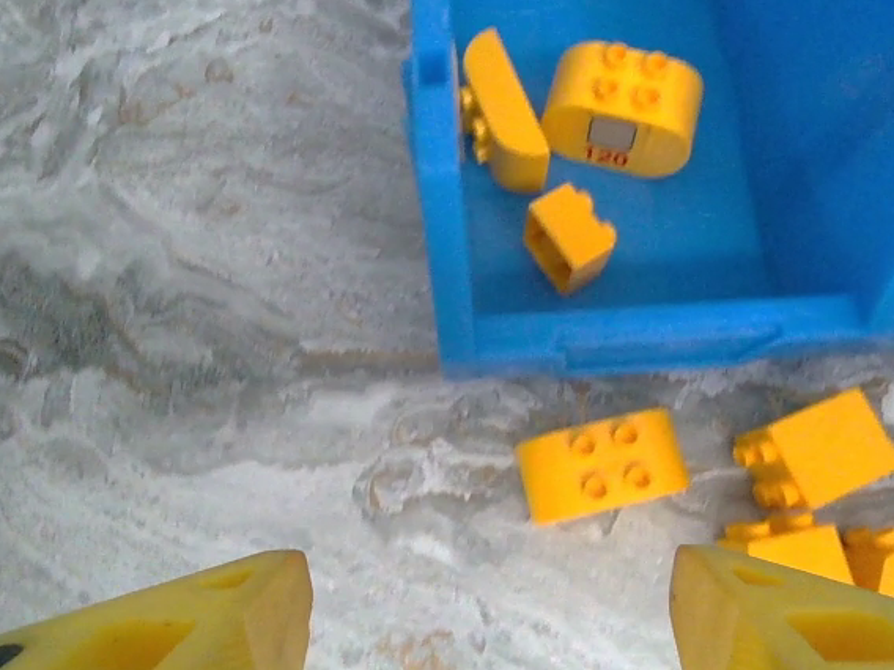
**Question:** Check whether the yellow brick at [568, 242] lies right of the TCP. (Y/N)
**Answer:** Y

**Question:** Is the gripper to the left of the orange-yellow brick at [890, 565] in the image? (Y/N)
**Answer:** Y

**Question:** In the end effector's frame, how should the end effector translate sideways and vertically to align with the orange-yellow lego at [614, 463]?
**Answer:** 0.047 m right, 0.063 m down

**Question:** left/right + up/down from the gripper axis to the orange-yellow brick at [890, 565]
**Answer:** 0.136 m right, 0.082 m down

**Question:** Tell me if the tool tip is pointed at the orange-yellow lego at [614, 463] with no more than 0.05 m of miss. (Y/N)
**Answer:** N

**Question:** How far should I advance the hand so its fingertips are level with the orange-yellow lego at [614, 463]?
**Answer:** 0.118 m

